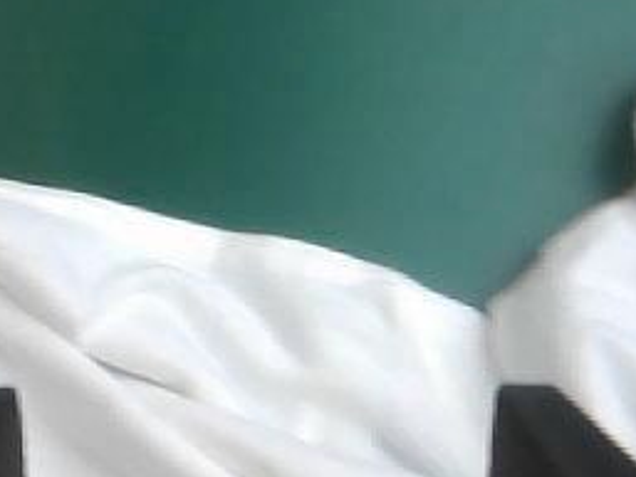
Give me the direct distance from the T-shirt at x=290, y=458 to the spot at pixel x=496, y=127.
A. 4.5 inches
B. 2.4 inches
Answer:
A
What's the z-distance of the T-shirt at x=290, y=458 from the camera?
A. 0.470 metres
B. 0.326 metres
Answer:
B
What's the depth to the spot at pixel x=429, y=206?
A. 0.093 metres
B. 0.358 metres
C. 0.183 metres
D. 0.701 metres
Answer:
B
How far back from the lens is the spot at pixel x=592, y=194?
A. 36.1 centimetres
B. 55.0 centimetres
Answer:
A
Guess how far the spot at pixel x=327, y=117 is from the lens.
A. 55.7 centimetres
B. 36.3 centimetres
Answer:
B
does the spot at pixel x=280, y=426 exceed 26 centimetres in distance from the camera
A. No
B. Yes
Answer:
B
